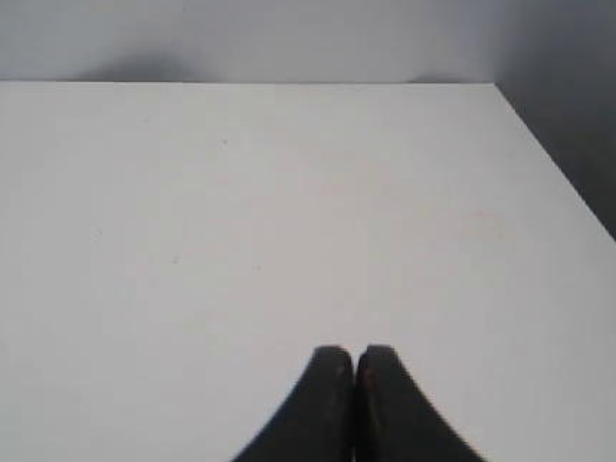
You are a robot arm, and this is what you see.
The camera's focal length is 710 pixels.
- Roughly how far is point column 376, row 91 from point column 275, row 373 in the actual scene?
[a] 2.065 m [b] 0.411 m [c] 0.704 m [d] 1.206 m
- b
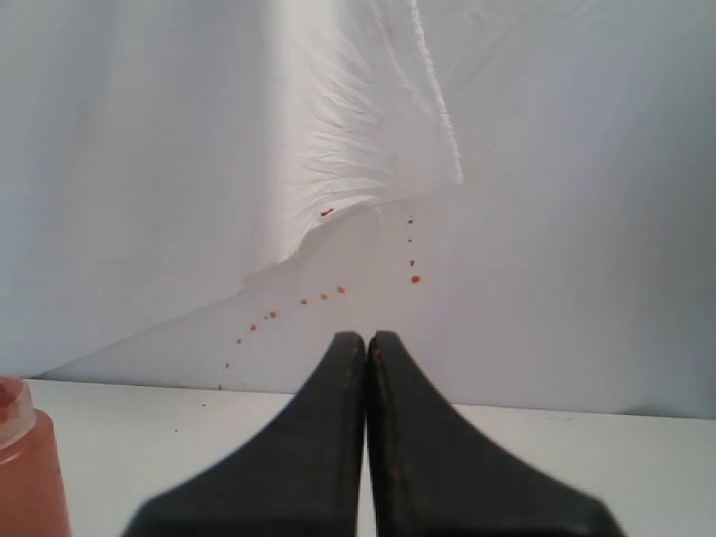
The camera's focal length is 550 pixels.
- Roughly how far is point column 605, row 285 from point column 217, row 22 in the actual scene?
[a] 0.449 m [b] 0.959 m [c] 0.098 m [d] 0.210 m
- a
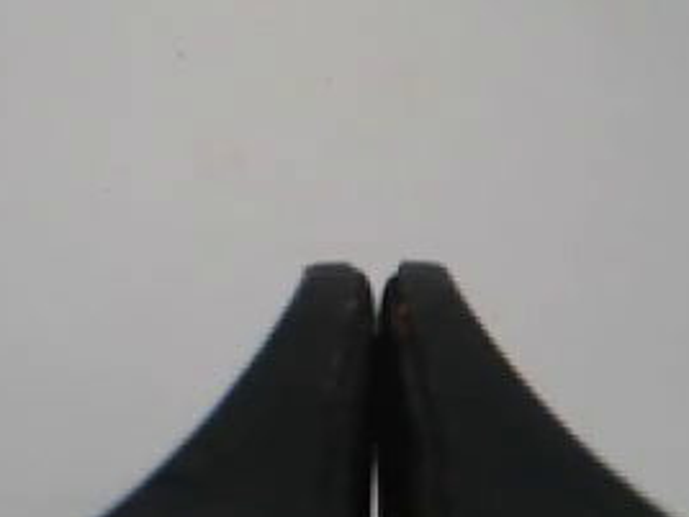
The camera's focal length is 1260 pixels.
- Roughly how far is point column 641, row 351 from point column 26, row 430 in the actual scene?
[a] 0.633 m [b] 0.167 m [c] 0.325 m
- b
